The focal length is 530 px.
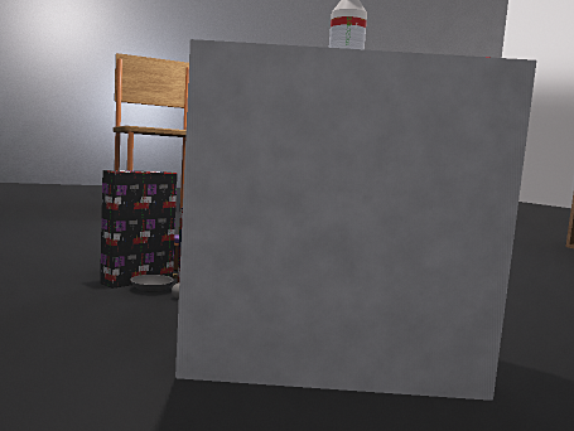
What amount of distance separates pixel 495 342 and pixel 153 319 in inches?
26.74

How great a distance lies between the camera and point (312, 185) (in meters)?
0.816

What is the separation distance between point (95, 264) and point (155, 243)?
29.4 centimetres

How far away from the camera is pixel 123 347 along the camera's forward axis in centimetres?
95.8

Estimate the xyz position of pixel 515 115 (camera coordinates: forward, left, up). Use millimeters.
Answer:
(813, -343, 151)

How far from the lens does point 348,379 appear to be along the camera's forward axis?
2.807ft

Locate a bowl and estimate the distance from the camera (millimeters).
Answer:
[152,280], 1395 millimeters

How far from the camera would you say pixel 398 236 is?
830 millimetres

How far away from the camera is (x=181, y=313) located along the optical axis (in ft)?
2.738

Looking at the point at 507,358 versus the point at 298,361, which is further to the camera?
the point at 507,358

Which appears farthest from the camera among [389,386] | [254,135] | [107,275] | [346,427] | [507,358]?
[107,275]

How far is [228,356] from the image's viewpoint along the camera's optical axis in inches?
33.27

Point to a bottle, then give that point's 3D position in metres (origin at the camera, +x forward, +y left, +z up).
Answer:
(348, 22), at (0.912, -0.105, 0.332)

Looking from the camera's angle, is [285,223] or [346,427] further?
[285,223]

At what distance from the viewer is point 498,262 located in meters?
0.839

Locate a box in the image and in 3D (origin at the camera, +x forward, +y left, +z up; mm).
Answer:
(136,224), at (1373, 398, -25)

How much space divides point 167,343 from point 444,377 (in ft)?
1.651

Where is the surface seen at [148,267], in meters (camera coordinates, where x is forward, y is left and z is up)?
(1.418, 0.380, -0.144)

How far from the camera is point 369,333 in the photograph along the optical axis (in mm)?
847

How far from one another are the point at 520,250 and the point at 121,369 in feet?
6.962
